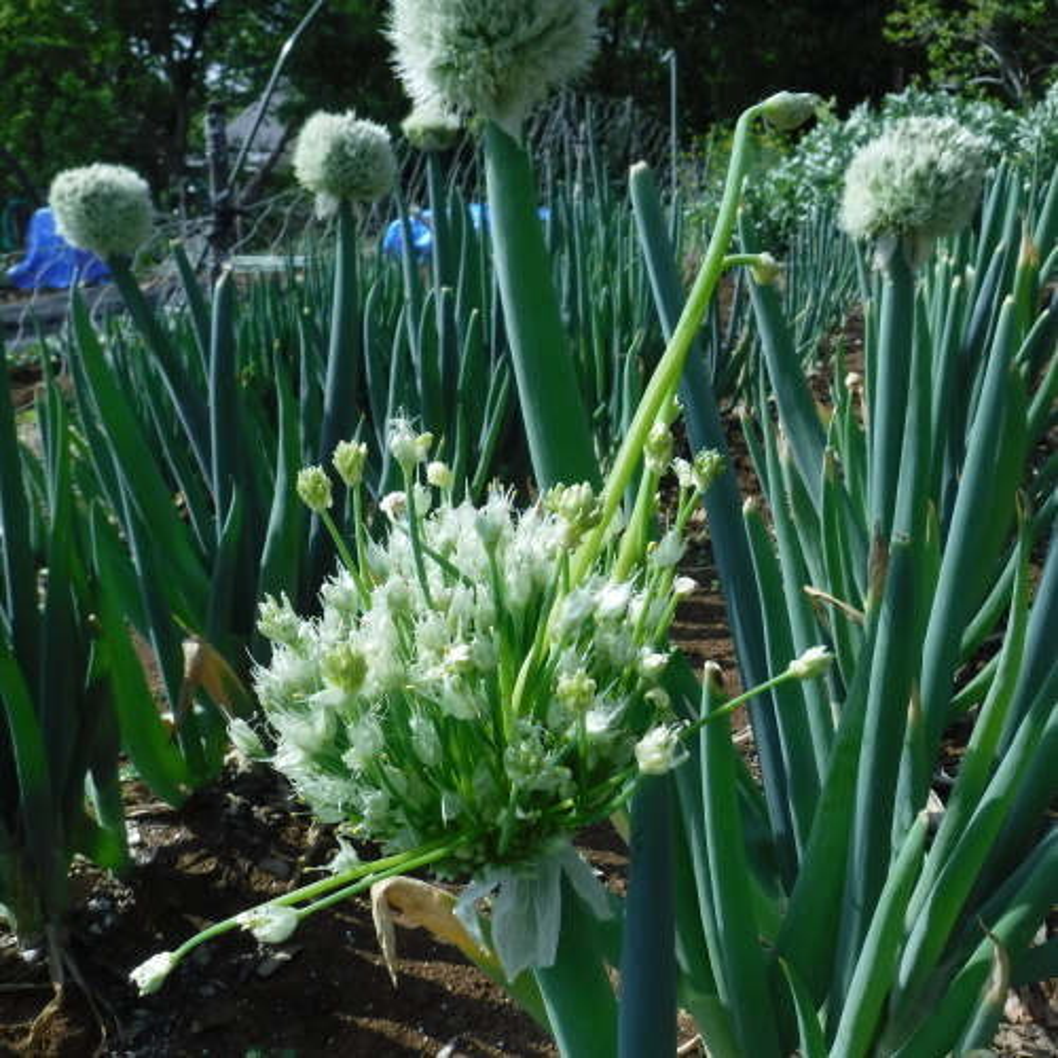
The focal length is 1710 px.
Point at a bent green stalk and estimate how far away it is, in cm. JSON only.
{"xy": [673, 350], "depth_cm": 32.9}
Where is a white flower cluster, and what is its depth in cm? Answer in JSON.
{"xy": [466, 684], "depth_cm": 31.1}
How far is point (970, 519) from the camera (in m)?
0.366
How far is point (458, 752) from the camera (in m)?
0.316
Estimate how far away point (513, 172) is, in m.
0.333
